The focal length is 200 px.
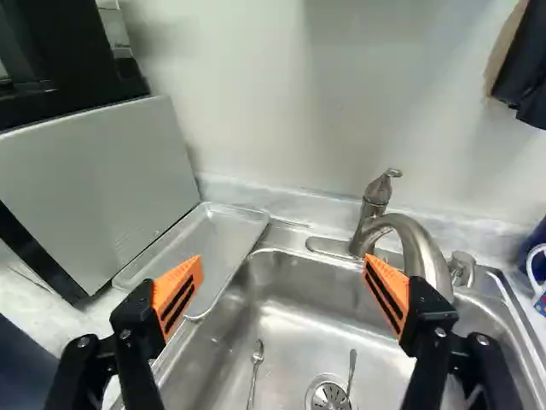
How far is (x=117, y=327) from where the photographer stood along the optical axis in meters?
0.101

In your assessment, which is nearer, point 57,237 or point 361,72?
point 57,237

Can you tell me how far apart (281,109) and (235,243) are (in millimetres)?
346

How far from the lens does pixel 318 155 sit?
0.504 meters

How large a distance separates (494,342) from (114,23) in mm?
653

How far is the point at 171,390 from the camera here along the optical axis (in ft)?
1.055

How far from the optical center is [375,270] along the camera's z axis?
15.4 cm

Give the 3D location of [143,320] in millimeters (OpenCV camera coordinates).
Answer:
(-73, 57, 107)

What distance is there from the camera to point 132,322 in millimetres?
104

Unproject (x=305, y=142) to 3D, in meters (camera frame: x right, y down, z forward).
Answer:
(0.060, -0.173, 0.495)

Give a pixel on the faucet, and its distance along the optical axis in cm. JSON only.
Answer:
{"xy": [420, 248], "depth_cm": 24.5}

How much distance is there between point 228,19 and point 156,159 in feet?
1.066

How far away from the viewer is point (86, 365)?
0.295ft

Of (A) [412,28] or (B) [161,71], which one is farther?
(B) [161,71]

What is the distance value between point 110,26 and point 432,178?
713mm

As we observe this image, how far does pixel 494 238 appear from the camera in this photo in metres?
0.454

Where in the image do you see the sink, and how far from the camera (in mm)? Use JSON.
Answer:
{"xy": [294, 321], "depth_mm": 567}

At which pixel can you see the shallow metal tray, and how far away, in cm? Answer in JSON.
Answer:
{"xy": [223, 239], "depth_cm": 54.4}

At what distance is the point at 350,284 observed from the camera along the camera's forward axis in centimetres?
48.9

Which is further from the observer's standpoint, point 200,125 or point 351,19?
point 200,125
